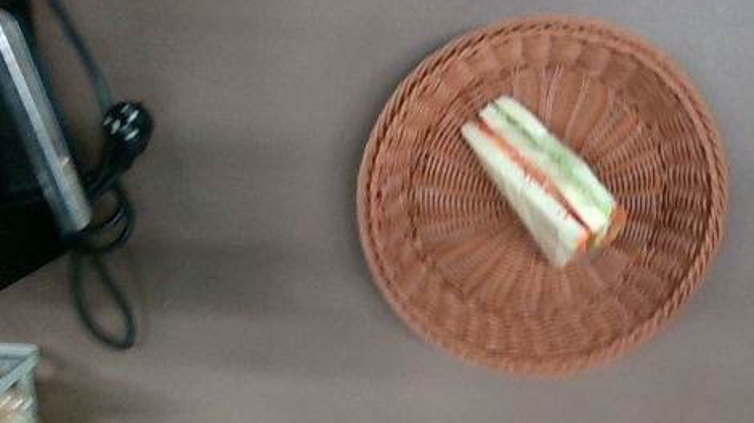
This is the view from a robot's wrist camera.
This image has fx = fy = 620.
What's the depth to the round reddish-brown wicker basket (cm)? 54.5 centimetres
Wider than 20 centimetres? I mean the round reddish-brown wicker basket. True or false? true
Work out how far the sandwich is from the camera's viewpoint. (in cm) 44.6 centimetres
